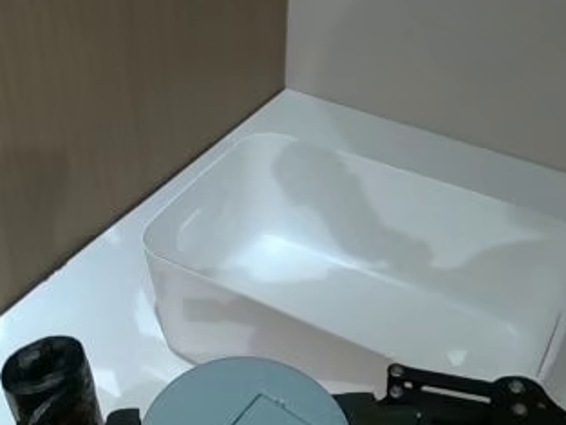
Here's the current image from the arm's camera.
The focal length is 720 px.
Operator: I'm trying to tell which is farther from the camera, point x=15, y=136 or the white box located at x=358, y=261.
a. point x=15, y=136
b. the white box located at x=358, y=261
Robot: b
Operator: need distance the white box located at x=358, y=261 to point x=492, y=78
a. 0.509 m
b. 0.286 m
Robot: b
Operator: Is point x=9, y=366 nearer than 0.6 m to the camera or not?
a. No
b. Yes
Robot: b
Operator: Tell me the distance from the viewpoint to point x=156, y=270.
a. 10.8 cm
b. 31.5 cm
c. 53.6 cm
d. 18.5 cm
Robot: c
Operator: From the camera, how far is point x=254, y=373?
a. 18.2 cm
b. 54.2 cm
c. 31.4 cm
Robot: a
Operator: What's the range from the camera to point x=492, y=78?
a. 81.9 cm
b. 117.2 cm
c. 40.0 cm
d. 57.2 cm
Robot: a
